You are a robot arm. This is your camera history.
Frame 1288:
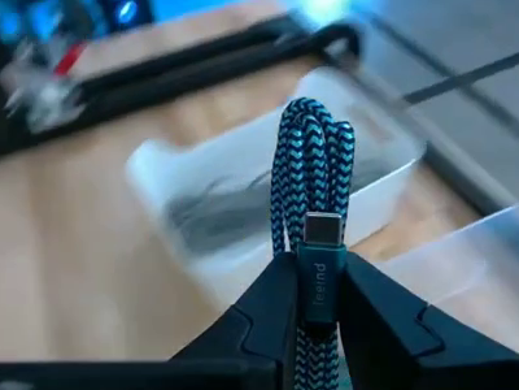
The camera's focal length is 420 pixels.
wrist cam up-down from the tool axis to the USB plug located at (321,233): 0.016 m up.
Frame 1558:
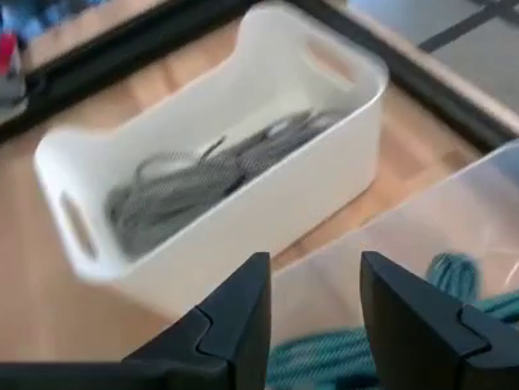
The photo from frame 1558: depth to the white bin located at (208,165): 0.278 m.
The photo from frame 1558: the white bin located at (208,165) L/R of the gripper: Left.
